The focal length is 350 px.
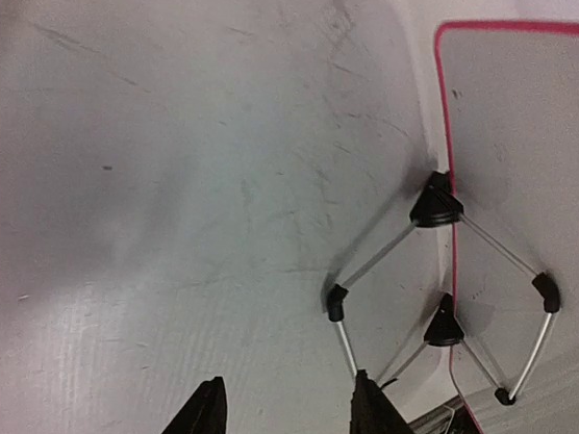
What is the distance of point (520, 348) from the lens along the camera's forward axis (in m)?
0.21

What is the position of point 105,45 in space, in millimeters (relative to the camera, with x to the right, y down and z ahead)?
(-74, -68, 117)

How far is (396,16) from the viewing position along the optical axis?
0.24 metres

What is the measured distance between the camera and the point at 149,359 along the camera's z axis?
0.15 metres

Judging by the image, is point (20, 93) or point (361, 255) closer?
point (20, 93)

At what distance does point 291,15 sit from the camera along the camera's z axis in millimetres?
174

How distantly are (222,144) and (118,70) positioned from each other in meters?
0.06

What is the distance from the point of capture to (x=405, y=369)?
1.136 ft

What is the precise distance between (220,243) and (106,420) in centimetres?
10.9

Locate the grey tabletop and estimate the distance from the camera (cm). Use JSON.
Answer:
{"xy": [176, 179], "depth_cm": 15.0}

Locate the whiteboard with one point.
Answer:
[550, 117]

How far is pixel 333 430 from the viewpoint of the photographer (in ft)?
0.90

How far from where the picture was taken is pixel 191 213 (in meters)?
0.16

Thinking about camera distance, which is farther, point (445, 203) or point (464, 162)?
point (445, 203)

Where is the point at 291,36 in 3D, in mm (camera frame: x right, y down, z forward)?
(1, -98, 177)

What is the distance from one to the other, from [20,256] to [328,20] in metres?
0.20

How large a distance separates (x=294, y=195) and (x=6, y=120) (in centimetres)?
14.7

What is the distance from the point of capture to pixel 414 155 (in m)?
0.28

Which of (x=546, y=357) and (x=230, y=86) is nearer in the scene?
(x=230, y=86)
